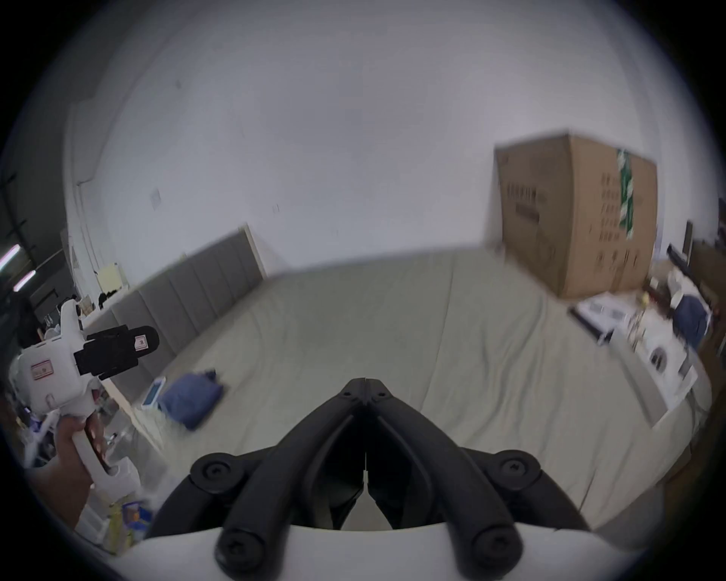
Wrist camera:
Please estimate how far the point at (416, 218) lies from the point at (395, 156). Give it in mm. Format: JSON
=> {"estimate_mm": 335}
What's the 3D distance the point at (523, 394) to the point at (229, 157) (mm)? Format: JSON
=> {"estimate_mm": 1752}
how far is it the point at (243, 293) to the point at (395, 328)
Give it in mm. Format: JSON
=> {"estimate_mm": 1006}
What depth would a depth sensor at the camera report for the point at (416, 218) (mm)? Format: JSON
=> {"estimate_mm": 1059}
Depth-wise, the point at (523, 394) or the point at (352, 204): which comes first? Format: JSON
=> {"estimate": "point at (523, 394)"}
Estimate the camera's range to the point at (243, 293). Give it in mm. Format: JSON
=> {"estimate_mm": 1181}
